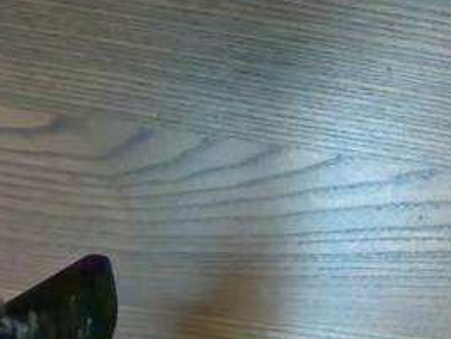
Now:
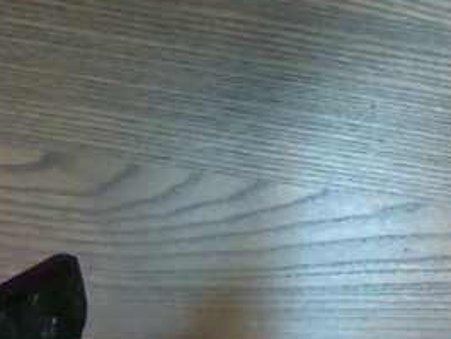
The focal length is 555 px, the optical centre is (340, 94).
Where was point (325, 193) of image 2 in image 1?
[339, 159]
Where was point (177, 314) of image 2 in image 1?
[190, 279]
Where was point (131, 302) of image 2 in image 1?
[144, 267]
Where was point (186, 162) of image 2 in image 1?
[198, 126]
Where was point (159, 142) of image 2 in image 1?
[171, 105]
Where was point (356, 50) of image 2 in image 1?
[373, 11]
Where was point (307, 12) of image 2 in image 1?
out of view
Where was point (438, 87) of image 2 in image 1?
out of view
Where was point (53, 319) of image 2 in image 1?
on the gripper
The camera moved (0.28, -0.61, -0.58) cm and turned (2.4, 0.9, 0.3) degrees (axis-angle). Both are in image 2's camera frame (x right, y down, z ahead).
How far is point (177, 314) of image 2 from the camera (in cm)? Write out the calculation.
Match in image 1: (190, 279)
Lens distortion: small
Without the rotation = (190, 279) rotated by (-2.4, -0.9, -0.3) degrees = (179, 307)
Shift in y = 307 − 314 = -7 px, too small to triangulate
Depth by eye ≈ 30.7 cm
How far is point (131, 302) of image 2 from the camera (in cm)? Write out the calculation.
Match in image 1: (144, 267)
Lens distortion: small
Without the rotation = (144, 267) rotated by (-2.4, -0.9, -0.3) degrees = (132, 295)
Shift in y = 295 − 302 = -7 px, too small to triangulate
Depth by eye ≈ 30.2 cm
